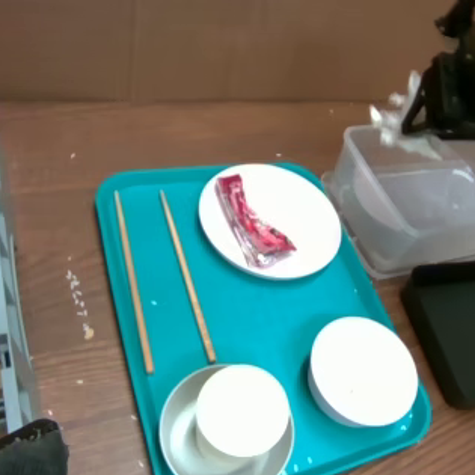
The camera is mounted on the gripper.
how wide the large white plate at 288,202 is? Approximately 185 millimeters.
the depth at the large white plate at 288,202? The camera is 666 millimeters from the large white plate at 288,202.
